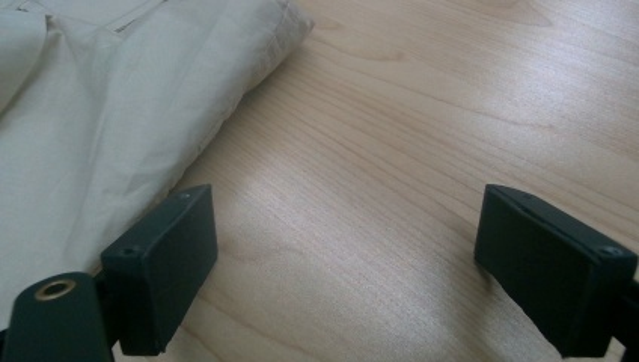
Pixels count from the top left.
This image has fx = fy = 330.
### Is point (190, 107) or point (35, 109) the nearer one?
point (190, 107)

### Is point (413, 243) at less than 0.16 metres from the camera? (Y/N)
Y

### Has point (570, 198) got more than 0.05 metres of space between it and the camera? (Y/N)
Y

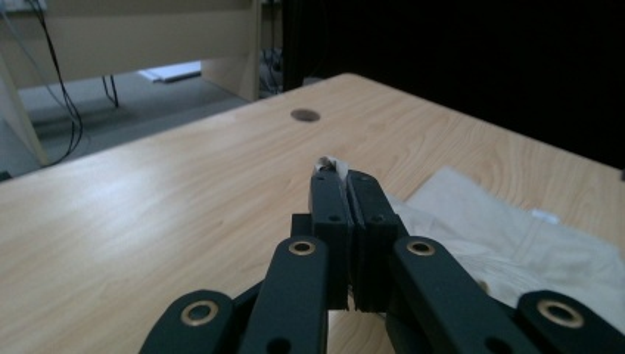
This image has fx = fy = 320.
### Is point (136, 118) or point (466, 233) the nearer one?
point (466, 233)

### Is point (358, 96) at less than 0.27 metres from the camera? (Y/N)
N

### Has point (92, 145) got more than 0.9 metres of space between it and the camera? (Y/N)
Y

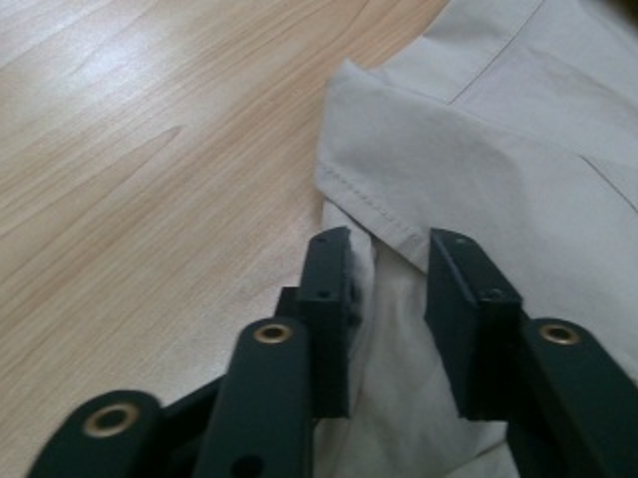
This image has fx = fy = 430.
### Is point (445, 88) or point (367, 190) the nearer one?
point (367, 190)

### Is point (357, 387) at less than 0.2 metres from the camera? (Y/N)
Y

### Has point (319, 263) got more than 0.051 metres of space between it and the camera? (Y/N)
Y

